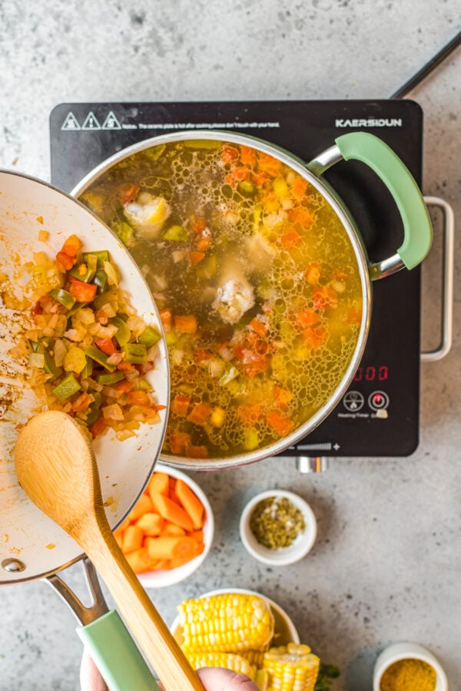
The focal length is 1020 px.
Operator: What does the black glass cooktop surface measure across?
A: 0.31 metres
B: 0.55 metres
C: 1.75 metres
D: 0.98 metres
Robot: A
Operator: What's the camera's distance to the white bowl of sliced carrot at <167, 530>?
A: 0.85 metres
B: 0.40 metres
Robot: A
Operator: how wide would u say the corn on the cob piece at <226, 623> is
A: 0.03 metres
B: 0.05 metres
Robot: B
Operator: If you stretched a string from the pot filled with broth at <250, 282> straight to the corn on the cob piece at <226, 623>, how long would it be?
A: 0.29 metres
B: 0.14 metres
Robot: A
